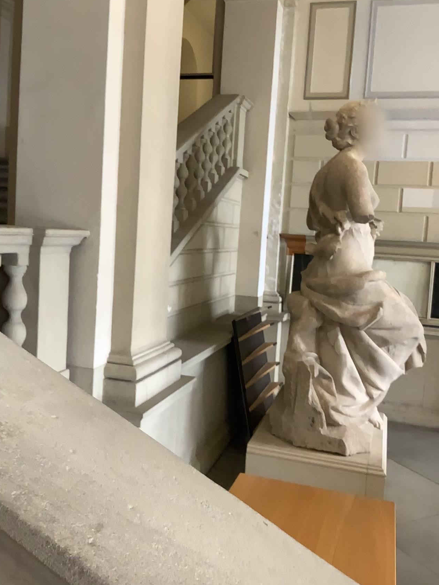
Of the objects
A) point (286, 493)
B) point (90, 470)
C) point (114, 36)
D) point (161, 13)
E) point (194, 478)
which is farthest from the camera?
point (161, 13)

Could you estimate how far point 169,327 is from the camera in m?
4.07

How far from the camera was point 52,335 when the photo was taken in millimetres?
3085

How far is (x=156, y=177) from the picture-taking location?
358cm

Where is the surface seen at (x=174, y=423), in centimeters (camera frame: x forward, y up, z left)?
(386, -90, 31)

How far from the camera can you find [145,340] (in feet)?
12.1

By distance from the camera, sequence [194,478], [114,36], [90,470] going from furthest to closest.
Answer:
[114,36]
[194,478]
[90,470]

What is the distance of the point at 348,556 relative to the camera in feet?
7.53

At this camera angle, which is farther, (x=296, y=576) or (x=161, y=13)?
(x=161, y=13)

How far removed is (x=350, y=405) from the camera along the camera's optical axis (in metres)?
4.90

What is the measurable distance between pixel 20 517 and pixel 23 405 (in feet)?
0.63

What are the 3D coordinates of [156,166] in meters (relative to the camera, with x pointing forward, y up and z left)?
(3.56, 0.81, 0.41)

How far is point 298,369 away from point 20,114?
305 cm

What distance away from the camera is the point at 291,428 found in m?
4.91

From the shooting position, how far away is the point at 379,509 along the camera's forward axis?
2.69 metres

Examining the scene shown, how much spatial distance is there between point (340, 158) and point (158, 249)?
6.88 ft

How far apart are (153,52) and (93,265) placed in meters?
1.34

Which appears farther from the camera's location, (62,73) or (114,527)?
(62,73)

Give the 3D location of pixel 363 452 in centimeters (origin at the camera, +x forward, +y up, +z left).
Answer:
(488, -139, -126)

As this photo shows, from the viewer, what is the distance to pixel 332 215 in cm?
492

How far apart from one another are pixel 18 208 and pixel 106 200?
0.53m

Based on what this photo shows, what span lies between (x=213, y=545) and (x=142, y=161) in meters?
3.06

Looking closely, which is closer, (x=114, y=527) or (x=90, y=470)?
(x=114, y=527)
